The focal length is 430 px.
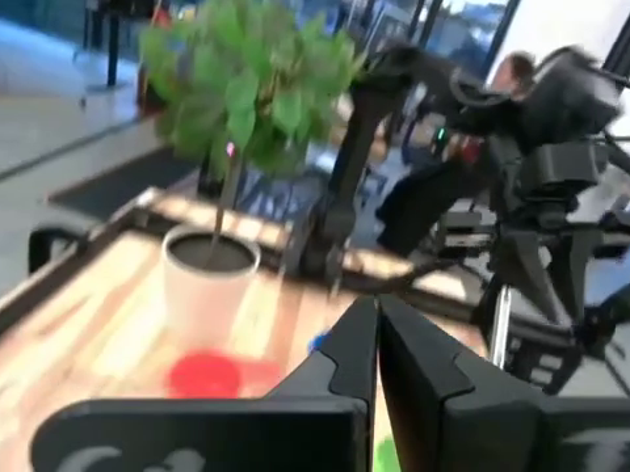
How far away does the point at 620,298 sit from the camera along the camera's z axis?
81.1cm

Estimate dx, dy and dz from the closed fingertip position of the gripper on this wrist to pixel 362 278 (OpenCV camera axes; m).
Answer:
(0.085, 0.068, 0.769)

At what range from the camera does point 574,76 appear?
0.358m

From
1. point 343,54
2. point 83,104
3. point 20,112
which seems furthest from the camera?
point 83,104

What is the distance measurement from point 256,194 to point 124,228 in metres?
2.030

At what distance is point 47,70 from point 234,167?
501.3 centimetres

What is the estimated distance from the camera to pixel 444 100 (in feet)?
1.601

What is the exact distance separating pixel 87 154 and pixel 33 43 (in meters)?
2.701

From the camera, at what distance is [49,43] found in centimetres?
477.0

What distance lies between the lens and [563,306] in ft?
1.129

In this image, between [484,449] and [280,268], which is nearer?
[484,449]

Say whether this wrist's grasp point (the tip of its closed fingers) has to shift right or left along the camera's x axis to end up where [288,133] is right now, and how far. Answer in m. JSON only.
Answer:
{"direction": "left", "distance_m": 0.040}

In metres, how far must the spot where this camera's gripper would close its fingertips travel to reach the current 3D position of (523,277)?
0.293

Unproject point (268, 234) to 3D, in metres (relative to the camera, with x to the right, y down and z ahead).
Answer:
(-0.104, -0.004, 0.974)

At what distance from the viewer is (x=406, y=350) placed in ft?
0.247

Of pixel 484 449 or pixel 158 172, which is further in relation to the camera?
pixel 158 172

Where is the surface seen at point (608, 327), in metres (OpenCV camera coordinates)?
(0.603, 0.187, 0.835)

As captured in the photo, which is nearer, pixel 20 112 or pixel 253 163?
pixel 253 163

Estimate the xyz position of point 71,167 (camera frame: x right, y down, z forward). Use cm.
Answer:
(-162.9, -46.2, 292.1)

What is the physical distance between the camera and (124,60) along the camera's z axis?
4450 mm

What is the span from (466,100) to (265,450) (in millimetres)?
476

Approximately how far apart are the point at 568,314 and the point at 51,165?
3227 mm

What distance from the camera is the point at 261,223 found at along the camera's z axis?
3.312 feet

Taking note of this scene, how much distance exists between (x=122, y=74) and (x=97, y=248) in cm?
446.0

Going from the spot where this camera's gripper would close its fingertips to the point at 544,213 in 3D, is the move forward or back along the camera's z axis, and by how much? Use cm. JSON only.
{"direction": "forward", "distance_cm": 25.4}

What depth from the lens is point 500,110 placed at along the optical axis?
42.0 centimetres

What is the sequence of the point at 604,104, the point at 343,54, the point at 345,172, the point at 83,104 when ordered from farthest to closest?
the point at 83,104 > the point at 345,172 > the point at 343,54 > the point at 604,104
